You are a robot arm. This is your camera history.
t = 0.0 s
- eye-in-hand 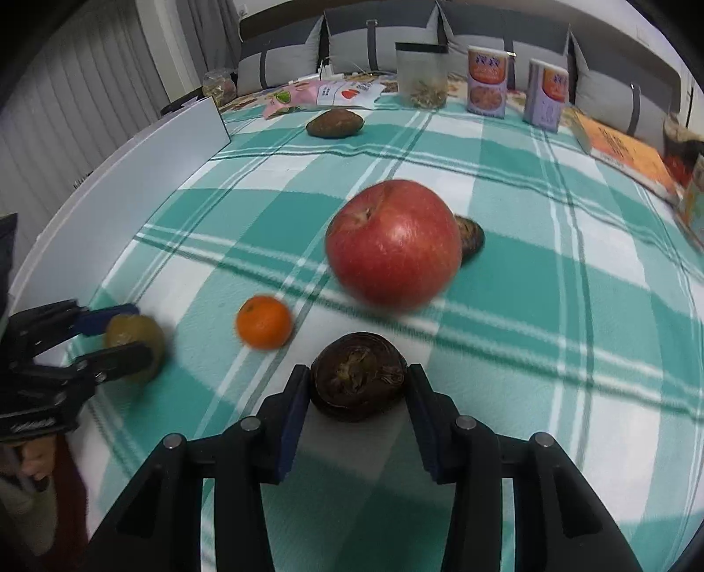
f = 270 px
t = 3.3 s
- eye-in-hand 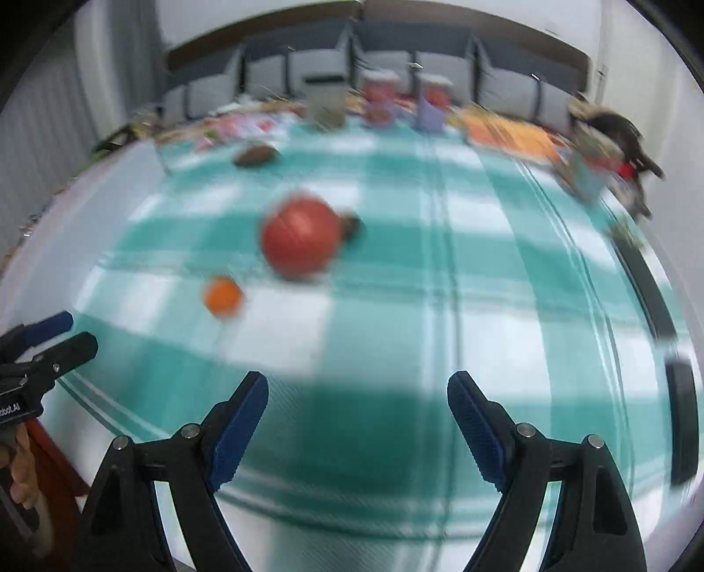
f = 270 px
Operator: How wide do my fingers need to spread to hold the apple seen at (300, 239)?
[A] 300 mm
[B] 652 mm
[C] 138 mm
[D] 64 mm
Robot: D
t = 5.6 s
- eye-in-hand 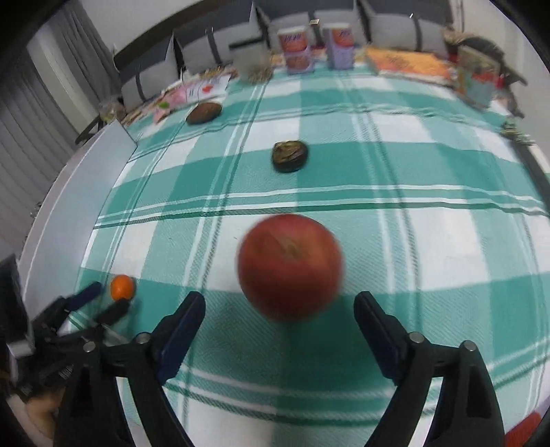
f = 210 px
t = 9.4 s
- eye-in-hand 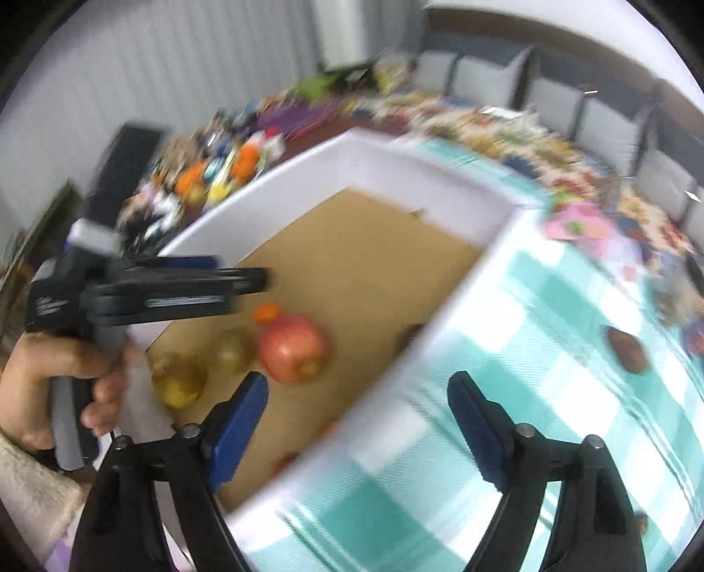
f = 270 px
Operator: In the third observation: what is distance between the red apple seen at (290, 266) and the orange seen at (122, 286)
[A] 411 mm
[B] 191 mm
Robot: B
